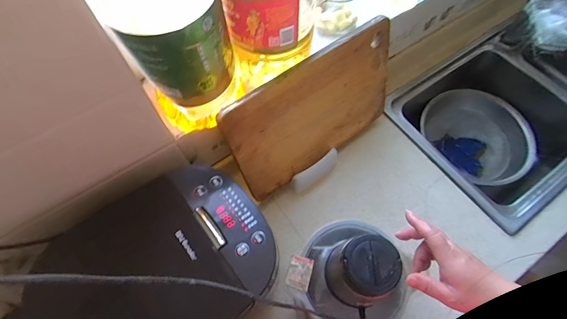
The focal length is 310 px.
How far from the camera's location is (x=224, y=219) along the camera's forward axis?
0.480 m

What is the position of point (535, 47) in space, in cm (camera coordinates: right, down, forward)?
(66.3, -29.4, 82.4)

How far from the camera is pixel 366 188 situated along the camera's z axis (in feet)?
2.417

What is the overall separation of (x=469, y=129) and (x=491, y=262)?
1.663ft

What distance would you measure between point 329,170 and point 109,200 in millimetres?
452

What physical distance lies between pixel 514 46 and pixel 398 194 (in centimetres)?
60.2

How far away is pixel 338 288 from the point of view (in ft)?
1.590

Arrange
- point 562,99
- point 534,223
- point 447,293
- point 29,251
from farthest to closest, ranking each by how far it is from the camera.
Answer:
point 562,99, point 534,223, point 29,251, point 447,293

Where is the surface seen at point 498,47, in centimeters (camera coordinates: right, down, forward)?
(67.6, -35.2, 98.6)

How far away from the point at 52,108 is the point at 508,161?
3.743ft

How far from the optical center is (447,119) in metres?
1.045

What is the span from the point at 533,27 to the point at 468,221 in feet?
1.779

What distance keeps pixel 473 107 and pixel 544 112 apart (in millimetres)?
180

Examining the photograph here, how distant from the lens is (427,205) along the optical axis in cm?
72.8

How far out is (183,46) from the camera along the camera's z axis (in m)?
0.374

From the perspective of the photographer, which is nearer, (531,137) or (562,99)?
(562,99)

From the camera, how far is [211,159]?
65.1 centimetres

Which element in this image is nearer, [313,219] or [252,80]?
[252,80]

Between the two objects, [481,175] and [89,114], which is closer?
[89,114]

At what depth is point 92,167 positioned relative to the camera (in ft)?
1.672

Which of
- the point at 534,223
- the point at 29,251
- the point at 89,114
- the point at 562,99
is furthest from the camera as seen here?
the point at 562,99

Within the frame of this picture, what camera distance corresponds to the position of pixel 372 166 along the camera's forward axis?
753 mm

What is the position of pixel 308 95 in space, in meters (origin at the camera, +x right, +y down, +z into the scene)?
(0.047, -0.123, 0.600)
